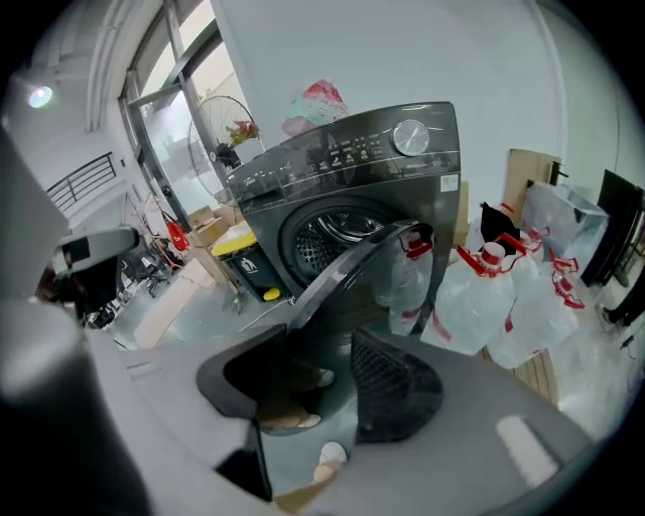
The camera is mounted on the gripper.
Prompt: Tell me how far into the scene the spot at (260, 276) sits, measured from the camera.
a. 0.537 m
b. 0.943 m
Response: b

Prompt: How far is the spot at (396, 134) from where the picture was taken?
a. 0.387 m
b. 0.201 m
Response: b

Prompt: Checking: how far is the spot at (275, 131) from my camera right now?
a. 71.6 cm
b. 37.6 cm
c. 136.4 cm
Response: b

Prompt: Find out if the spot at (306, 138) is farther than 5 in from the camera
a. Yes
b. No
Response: a

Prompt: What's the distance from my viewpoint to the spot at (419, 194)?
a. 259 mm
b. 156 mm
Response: a

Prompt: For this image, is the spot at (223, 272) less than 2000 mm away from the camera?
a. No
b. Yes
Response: b

